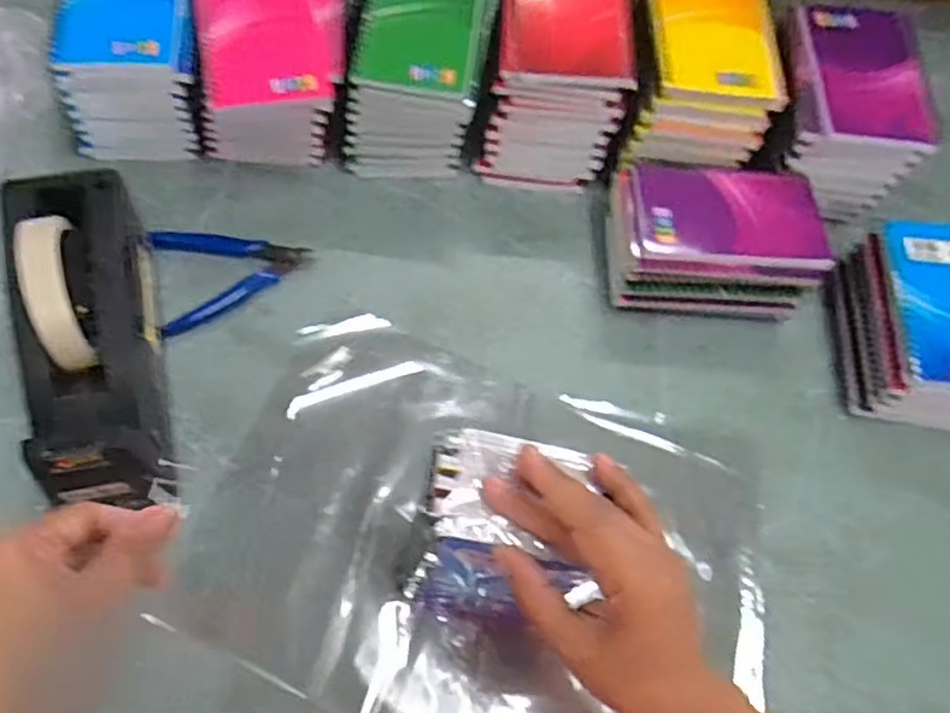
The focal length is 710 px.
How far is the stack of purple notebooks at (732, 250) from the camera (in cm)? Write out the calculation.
Opposite edges: (604, 233), (831, 251)
Physical size ~ 16.8 cm
Size in pixels = sqrt((831 - 604)**2 + (251 - 233)**2) = 228 px
Depth = focal length * physical size / size in pixels = 710 * 16.8 / 228 = 52.3 cm
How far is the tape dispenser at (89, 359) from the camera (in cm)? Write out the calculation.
Opposite edges: (72, 171), (111, 506)
Physical size ~ 20.8 cm
Size in pixels = sqrt((111 - 72)**2 + (506 - 171)**2) = 337 px
Depth = focal length * physical size / size in pixels = 710 * 20.8 / 337 = 43.8 cm
